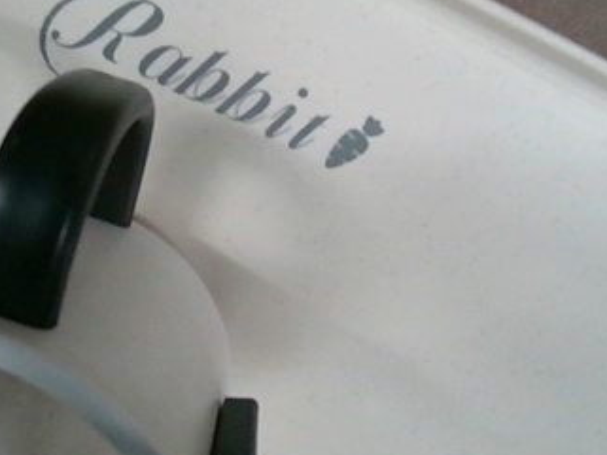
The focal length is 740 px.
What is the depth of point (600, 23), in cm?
17.7
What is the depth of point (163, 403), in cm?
12.2
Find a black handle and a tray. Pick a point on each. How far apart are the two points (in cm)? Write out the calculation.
Black handle: pixel (70, 161), depth ~ 11.2 cm
Tray: pixel (537, 304), depth ~ 19.4 cm
Gap in the image plane ~ 10.8 cm
Depth gap = 19.4 - 11.2 = 8.2 cm
Total distance = sqrt(gap in the image plane**2 + depth gap**2) = sqrt(10.8**2 + 8.2**2) = 13.6 cm
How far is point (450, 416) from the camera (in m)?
0.203
